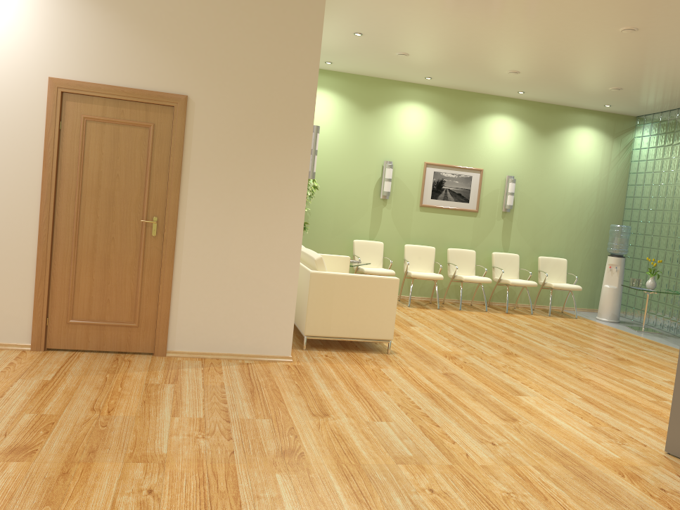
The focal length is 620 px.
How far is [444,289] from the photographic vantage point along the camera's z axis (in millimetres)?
10042

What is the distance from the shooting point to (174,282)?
508cm

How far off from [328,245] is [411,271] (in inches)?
52.7

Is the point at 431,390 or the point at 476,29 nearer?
the point at 431,390

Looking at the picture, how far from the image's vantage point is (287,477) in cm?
313

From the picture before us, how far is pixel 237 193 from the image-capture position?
16.8ft

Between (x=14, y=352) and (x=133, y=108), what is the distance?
210 centimetres

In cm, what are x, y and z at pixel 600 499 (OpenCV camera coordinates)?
(136, 127, 326)

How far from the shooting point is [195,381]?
4.53 m

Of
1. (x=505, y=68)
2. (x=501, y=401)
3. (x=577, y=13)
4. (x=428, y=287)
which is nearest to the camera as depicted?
(x=501, y=401)

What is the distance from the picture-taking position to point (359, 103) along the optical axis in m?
9.42

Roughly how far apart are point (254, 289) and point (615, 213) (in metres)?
7.66

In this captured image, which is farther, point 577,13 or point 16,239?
point 577,13

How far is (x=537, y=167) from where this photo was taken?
1019 cm

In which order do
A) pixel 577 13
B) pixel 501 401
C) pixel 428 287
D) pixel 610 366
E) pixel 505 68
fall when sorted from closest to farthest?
1. pixel 501 401
2. pixel 577 13
3. pixel 610 366
4. pixel 505 68
5. pixel 428 287

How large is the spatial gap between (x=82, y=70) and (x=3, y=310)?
195cm

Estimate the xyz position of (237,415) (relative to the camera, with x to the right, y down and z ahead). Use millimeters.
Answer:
(-648, 1011, 3934)

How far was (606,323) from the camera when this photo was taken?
948 cm

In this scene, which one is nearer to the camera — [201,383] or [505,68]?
[201,383]

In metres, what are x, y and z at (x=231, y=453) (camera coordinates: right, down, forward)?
(-0.59, 1.06, 3.35)

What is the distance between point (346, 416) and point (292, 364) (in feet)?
4.11

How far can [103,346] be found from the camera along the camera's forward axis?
5.01 m

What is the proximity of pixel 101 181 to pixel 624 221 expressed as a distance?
346 inches
